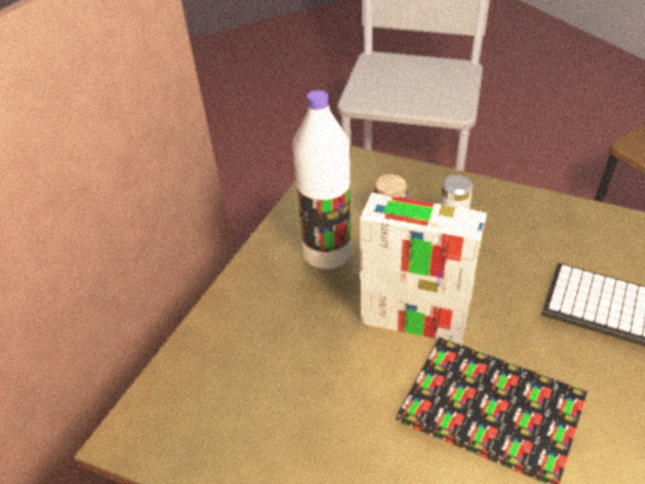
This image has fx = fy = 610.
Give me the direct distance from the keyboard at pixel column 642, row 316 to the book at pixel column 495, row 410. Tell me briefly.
Roughly 0.326 m in a straight line.
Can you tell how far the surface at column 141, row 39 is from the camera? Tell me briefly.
The depth is 1.293 m.
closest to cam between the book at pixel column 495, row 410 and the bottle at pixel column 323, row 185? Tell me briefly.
The book is closer.
